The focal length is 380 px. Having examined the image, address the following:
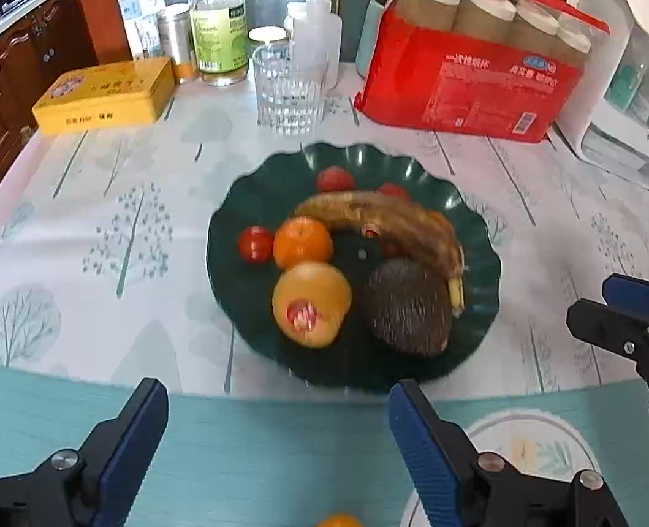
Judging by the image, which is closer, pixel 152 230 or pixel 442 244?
pixel 442 244

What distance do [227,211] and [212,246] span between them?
0.128 ft

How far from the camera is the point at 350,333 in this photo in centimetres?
27.3

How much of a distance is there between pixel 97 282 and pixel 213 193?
0.137 meters

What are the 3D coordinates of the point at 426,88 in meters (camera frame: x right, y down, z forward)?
(0.119, -0.195, 0.379)

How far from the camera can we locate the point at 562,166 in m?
0.453

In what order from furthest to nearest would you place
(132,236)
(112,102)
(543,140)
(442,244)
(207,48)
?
(543,140), (207,48), (112,102), (132,236), (442,244)

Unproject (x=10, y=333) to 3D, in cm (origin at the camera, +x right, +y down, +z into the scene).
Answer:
(-27.0, 5.8, 24.0)

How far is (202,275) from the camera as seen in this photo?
0.965 feet

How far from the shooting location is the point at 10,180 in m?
0.345

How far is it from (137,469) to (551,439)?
0.995ft

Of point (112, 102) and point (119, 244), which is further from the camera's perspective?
point (112, 102)

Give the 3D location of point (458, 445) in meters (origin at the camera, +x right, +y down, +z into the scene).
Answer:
(0.035, 0.044, 0.082)

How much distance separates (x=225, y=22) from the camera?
0.390 meters

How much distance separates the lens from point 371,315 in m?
0.246

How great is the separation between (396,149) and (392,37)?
0.130m

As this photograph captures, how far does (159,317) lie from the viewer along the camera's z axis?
0.882ft

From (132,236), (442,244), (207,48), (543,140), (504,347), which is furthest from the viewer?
(543,140)

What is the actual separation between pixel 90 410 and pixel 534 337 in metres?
0.368

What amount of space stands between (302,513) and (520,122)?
1.633 feet

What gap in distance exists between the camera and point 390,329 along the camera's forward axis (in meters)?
0.238

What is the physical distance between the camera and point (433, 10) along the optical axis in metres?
0.293

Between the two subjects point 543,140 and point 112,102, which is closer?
point 112,102
